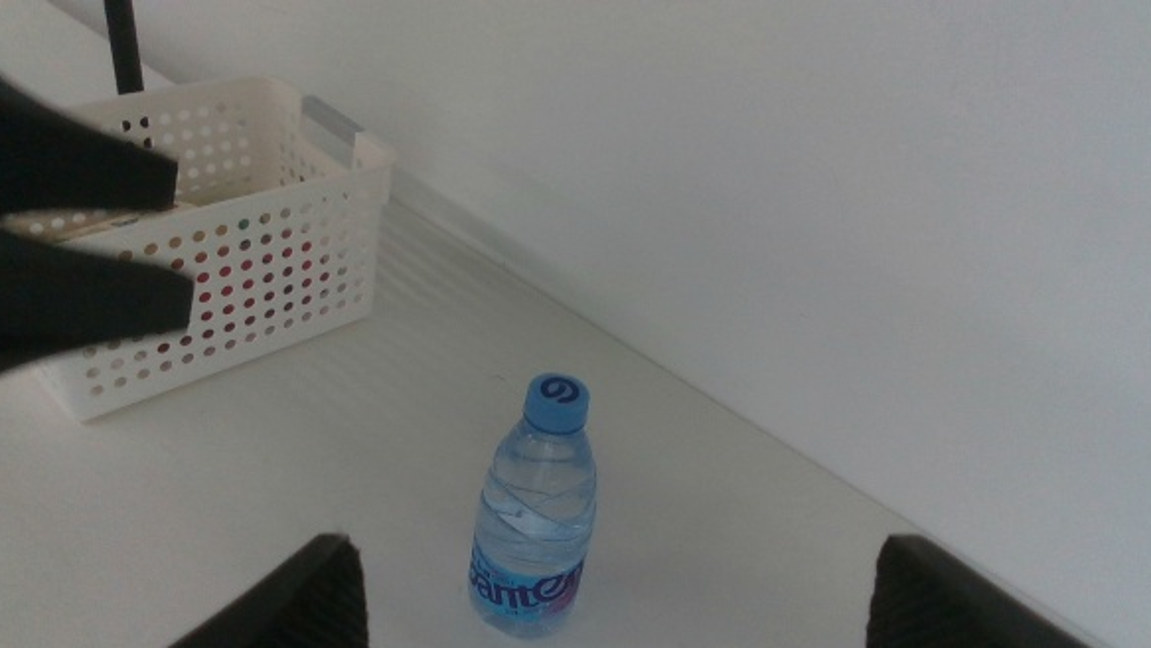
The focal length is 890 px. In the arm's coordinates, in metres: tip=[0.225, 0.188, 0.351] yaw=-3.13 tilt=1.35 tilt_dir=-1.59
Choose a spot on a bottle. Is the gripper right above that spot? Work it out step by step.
Bottle: at (534, 522)
Where the gripper would land: below the picture
Gap right in the picture: about 0.006 m
Gap up in the picture: about 0.248 m
Picture right, in the arm's axes = (cos(yaw), sin(yaw)) = (cos(-3.13), sin(-3.13)) = (-1.000, -0.012)
Picture up, in the arm's axes = (-sin(yaw), cos(yaw)) = (0.012, -1.000)
Move = gap right * picture right + gap up * picture up = 0.006 * (-1.000, -0.012) + 0.248 * (0.012, -1.000) = (-0.003, -0.248) m
Goal = tip + move = (0.225, 0.188) + (-0.003, -0.248) = (0.222, -0.060) m
Length of the move = sqrt((-0.003)^2 + (-0.248)^2) = 0.248 m
Lined up (within 0.02 m)? 0.248 >= 0.02, so no
